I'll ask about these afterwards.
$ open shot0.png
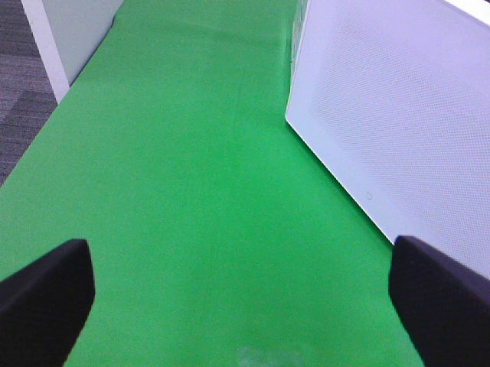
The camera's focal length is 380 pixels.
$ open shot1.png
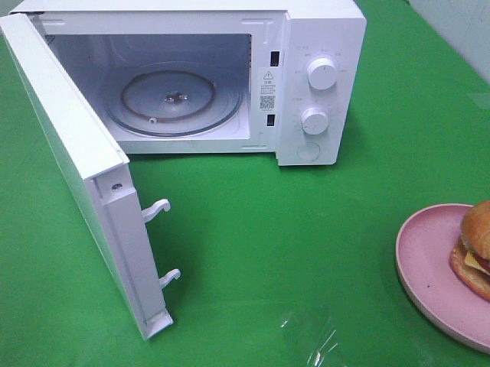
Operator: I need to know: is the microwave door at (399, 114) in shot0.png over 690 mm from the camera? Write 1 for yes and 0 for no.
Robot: 0
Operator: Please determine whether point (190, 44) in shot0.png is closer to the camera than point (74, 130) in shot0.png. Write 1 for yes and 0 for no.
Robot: 0
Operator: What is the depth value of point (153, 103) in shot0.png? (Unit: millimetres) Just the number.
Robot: 567
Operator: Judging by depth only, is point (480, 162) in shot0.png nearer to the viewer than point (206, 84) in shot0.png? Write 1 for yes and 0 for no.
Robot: 1
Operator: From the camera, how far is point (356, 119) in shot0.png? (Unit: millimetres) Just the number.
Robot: 401
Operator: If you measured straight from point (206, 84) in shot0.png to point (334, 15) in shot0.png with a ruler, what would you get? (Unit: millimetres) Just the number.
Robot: 266
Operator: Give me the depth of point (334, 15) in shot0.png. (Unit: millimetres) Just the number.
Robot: 381
